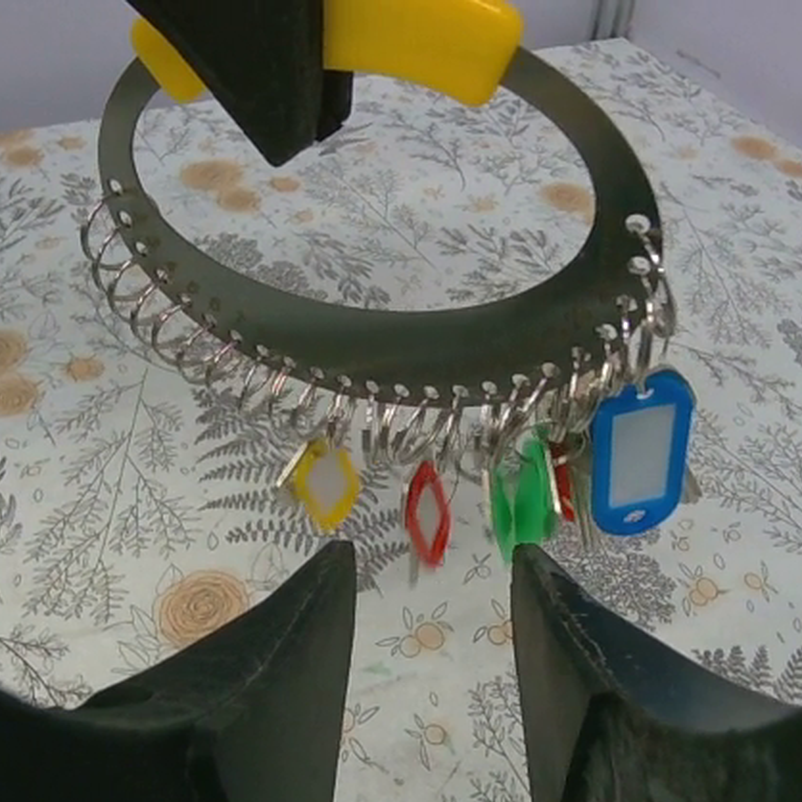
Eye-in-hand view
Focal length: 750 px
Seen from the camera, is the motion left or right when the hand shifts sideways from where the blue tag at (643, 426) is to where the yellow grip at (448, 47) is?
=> Left.
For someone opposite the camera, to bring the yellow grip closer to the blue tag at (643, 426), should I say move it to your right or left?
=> Left.
